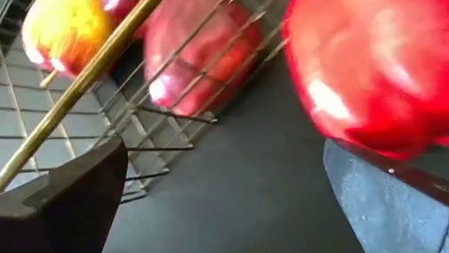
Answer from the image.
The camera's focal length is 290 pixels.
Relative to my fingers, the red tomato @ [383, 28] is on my right.
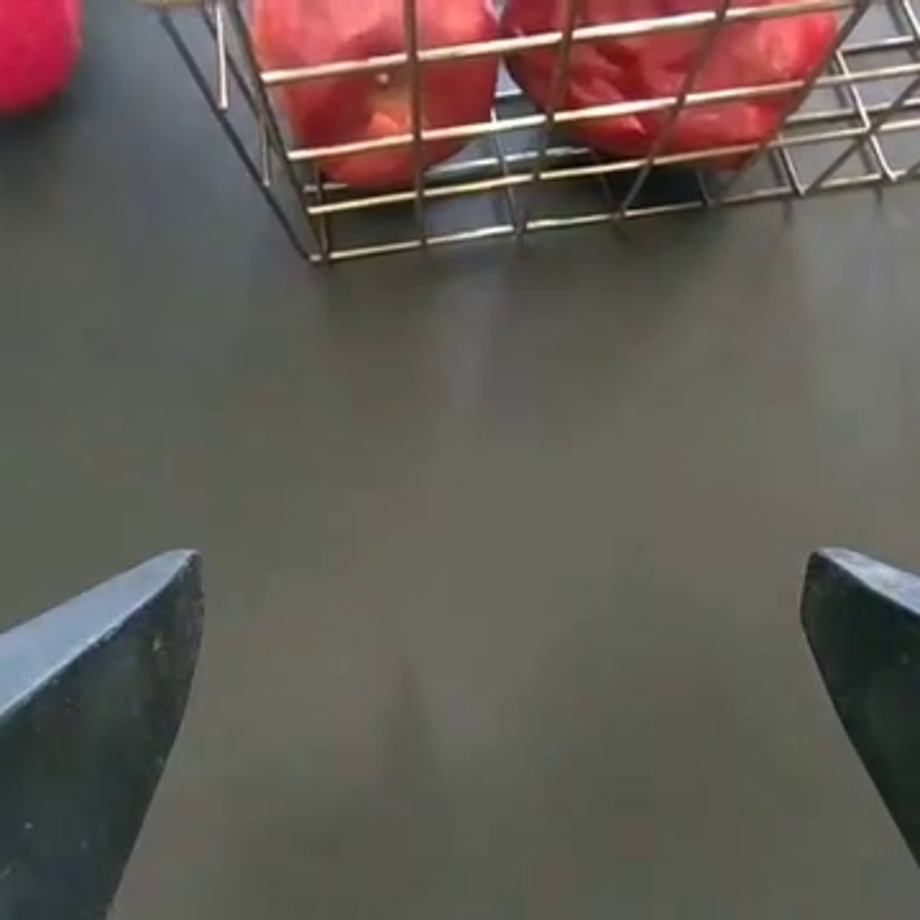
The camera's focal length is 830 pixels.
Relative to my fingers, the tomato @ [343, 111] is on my left.
